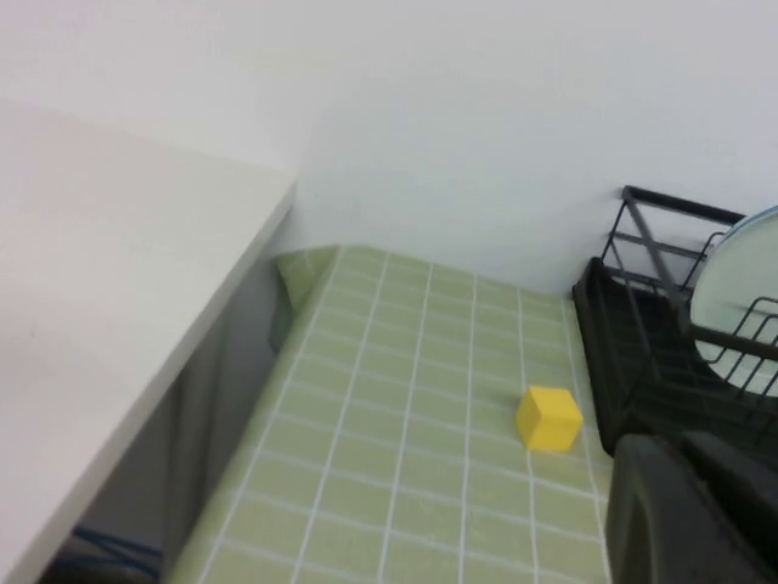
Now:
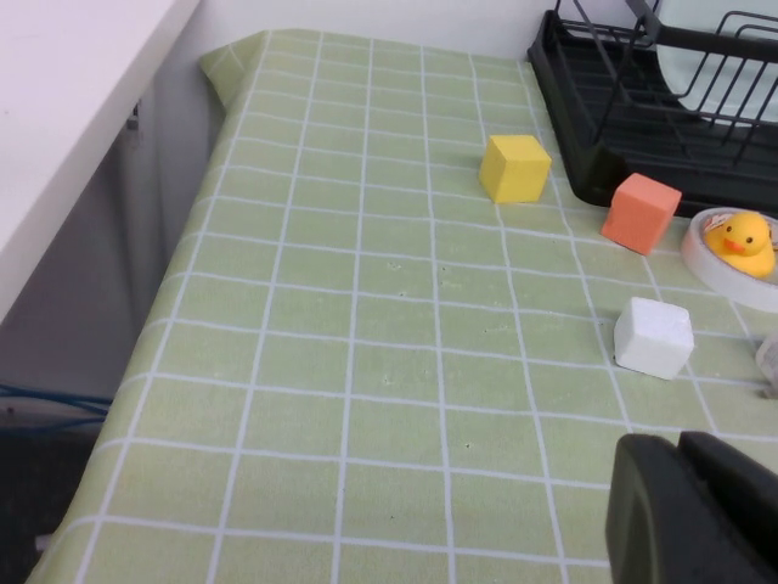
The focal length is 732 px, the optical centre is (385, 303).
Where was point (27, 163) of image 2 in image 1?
[121, 376]
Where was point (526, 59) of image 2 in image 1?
[570, 296]
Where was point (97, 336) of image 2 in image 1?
[132, 486]
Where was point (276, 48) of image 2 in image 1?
[346, 265]
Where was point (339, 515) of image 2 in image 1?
out of view
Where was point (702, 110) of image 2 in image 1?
[729, 379]
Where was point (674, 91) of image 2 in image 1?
[705, 357]
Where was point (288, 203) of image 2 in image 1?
[338, 427]
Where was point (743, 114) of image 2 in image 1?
[769, 389]
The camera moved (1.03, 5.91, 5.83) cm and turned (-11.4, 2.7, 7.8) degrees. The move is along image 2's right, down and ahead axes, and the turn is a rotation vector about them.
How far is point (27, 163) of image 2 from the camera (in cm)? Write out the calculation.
Same point in image 1: (121, 376)
Lens distortion: small
Corrected for the turn = (121, 376) rotated by (11.4, -2.7, -7.8) degrees = (85, 268)
Shift in y = 268 - 163 = 105 px
Pixels from centre = 268 - 303 = -35 px
Depth = (focal length × move down - pixels from centre × move ahead) / shift = (732 × 5.91 - (-35) × 5.83) / 105 = (4326.12 - (-204.05)) / 105 = 4530.17 / 105 = 43.1 cm
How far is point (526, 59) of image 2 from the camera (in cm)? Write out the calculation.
Same point in image 1: (570, 296)
Lens distortion: small
Corrected for the turn = (570, 296) rotated by (11.4, -2.7, -7.8) degrees = (525, 126)
Shift in y = 126 - 59 = 67 px
Pixels from centre = 126 - 303 = -177 px
Depth = (focal length × move down - pixels from centre × move ahead) / shift = (732 × 5.91 - (-177) × 5.83) / 67 = (4326.12 - (-1031.91)) / 67 = 5358.03 / 67 = 80.0 cm
